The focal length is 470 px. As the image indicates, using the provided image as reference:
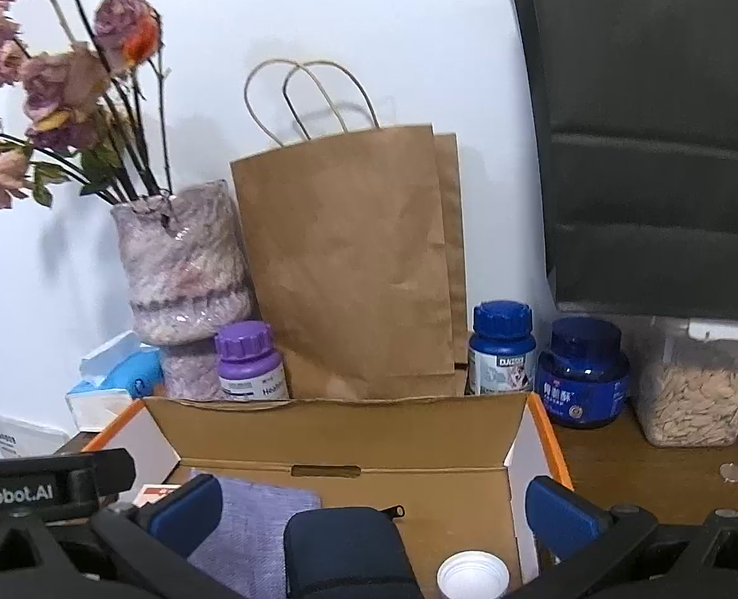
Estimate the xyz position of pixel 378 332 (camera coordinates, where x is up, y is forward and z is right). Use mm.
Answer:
(-28, 400, 8)

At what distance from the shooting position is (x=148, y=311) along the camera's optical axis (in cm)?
41.7

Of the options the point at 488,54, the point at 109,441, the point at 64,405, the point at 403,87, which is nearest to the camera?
the point at 109,441

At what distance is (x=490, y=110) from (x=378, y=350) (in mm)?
244

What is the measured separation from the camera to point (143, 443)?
344 millimetres

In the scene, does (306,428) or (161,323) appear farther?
(161,323)

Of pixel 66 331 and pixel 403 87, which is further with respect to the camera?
pixel 66 331

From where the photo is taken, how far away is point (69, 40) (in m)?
0.48

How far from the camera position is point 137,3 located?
0.882ft

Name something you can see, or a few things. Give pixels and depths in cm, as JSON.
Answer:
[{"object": "open cardboard box", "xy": [343, 436], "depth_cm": 34.5}, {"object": "black bag", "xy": [680, 124], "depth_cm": 25.5}, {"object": "purple cloth", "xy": [254, 524], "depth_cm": 27.1}, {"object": "dark blue zip pouch", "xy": [346, 549], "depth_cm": 22.9}, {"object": "seed jar", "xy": [693, 386], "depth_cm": 30.4}]

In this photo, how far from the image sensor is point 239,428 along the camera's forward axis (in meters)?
0.36

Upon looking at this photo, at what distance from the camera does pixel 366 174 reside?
14.73 inches

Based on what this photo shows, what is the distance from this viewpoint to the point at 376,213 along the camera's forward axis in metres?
0.38

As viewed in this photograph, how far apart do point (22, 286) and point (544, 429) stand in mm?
845

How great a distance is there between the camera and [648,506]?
266mm

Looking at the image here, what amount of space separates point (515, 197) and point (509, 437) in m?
0.22

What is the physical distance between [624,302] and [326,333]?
0.26 metres

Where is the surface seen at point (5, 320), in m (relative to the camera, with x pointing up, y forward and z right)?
(-0.011, 0.720, -0.722)
